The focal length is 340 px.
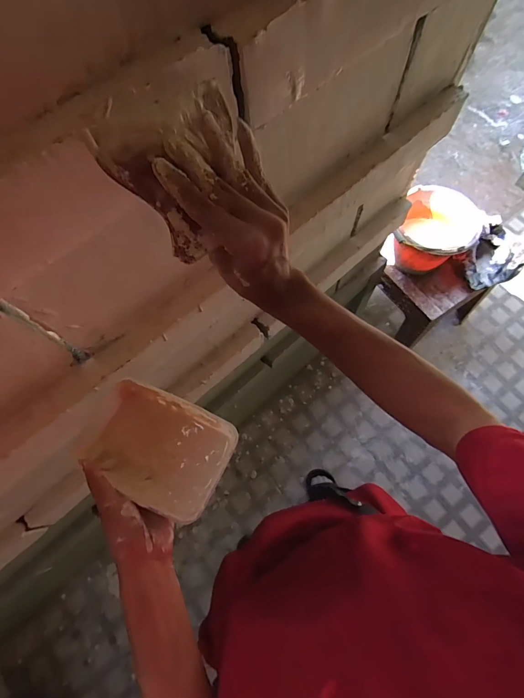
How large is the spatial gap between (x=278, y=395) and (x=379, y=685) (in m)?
1.35

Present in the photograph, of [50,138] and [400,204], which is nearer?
[50,138]

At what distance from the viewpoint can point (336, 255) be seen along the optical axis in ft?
2.76

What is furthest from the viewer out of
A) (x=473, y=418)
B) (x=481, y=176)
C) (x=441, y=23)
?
(x=481, y=176)

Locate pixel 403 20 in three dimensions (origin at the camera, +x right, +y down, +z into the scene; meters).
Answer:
(0.153, -0.355, 0.372)

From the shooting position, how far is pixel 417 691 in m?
0.19

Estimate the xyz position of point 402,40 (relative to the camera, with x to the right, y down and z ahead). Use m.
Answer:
(0.182, -0.399, 0.445)

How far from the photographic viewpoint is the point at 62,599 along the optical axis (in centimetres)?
131.5

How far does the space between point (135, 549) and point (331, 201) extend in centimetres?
54.2

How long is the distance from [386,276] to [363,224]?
461 millimetres

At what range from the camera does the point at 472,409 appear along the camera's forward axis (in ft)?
1.14

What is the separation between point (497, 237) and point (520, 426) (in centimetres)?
85.4

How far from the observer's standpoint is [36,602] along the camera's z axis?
4.169 ft

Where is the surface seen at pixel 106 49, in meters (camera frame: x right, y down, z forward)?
(-0.112, -0.216, 0.248)

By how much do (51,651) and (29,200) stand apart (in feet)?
5.44

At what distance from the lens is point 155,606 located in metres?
0.34

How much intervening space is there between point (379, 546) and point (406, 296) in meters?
1.05

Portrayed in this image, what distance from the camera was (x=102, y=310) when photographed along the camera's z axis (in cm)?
44.1

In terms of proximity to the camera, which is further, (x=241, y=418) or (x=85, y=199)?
(x=241, y=418)

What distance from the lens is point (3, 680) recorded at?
115.1 centimetres

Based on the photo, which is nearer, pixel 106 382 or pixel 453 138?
pixel 106 382

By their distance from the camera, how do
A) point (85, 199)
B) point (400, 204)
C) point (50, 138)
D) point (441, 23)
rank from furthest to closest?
point (400, 204), point (441, 23), point (85, 199), point (50, 138)

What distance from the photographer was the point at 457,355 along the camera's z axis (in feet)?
5.24
